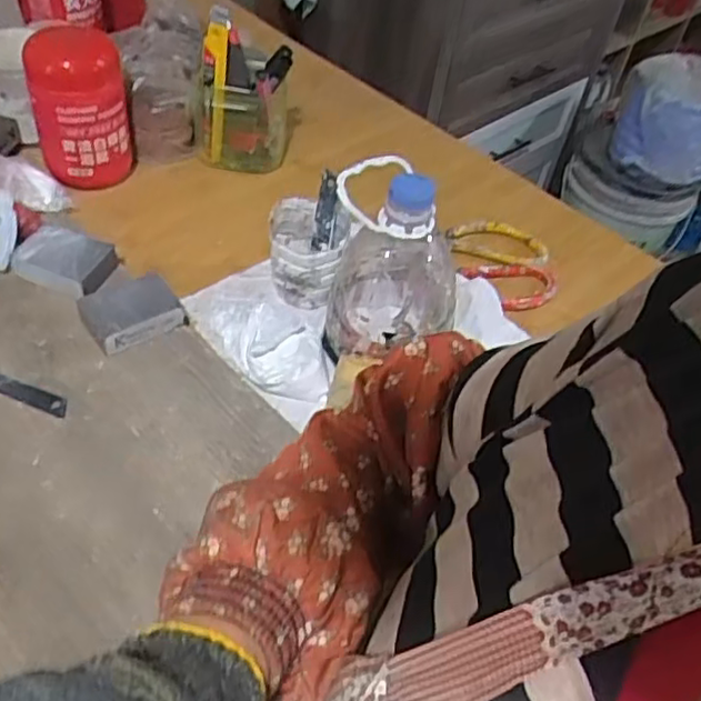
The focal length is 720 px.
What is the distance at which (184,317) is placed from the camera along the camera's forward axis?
599 mm

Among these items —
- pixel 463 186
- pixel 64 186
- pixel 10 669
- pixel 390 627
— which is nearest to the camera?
pixel 390 627

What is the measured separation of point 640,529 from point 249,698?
139mm

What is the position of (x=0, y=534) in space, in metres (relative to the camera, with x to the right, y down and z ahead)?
(-0.225, 0.119, 0.465)

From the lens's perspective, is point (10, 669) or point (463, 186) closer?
point (10, 669)

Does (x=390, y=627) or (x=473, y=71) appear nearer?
(x=390, y=627)

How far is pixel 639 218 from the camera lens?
186.0 centimetres

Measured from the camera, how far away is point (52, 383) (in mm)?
545

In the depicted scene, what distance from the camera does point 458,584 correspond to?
10.21 inches

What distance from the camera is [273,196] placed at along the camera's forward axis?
782 millimetres

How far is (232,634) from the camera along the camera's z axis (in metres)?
0.259

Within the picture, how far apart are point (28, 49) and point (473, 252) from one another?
0.456m

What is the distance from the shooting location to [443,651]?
0.239 m

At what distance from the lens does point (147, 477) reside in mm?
500

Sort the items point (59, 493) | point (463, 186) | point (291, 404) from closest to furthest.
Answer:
point (59, 493)
point (291, 404)
point (463, 186)

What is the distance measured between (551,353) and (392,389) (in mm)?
83

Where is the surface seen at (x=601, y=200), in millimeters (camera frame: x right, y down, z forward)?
(643, -385, 1864)

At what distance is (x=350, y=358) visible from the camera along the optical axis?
565 millimetres

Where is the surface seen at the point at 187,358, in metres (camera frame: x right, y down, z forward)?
(-0.132, 0.006, 0.583)

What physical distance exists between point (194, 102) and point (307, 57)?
0.261 meters

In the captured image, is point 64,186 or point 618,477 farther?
point 64,186

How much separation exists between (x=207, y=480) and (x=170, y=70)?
45.7cm

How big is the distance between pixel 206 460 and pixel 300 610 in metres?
0.245
